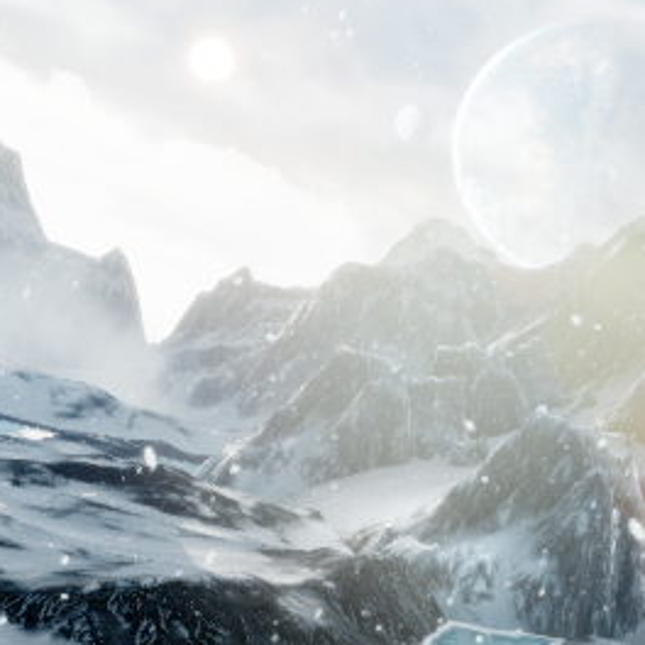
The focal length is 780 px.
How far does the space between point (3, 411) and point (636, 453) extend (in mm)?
39108

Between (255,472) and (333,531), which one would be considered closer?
(333,531)

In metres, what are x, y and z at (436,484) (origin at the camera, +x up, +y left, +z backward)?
(-6.42, -4.85, -32.15)

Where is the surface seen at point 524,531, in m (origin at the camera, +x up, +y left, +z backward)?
(-6.22, -6.25, -23.77)

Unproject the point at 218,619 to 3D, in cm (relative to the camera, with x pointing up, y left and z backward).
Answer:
(-445, 140, -1310)

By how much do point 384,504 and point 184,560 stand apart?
13.7m

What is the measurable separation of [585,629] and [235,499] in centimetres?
1161

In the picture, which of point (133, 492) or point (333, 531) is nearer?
point (133, 492)

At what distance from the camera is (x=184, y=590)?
1329cm

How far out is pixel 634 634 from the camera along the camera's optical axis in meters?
21.9

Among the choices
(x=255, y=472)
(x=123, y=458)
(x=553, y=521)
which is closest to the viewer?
(x=553, y=521)

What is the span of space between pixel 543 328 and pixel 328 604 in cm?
3557

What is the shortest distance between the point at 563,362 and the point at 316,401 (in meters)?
16.2

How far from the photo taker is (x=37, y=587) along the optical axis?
1302 centimetres

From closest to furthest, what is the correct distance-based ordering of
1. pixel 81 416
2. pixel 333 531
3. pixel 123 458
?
pixel 333 531
pixel 123 458
pixel 81 416

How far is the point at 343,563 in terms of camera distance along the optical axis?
17944 millimetres

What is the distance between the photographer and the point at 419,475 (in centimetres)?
3408

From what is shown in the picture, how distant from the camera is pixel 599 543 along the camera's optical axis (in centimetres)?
2290

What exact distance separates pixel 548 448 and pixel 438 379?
14.7m

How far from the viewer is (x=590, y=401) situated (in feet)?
132

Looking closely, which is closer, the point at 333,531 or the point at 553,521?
the point at 553,521

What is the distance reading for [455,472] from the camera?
33600mm

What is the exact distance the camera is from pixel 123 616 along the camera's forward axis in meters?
12.2
